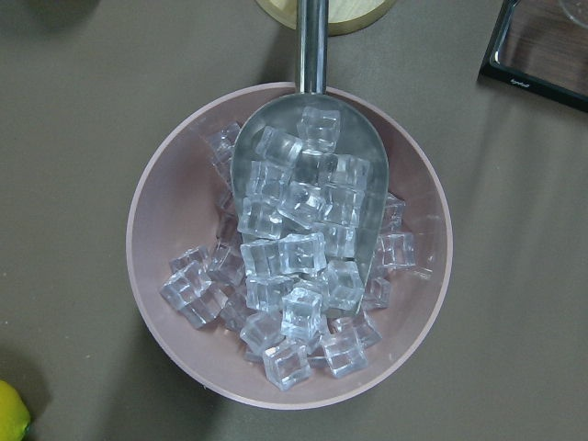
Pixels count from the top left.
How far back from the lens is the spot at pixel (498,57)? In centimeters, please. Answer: 35.8 centimeters
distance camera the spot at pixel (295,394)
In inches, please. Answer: 10.3 inches
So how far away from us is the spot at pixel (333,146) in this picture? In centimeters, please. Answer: 26.7 centimeters
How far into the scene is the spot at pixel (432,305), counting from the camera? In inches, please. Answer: 10.1 inches
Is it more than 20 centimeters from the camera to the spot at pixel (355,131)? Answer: yes
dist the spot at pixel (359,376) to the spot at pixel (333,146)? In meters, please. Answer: 0.144 meters
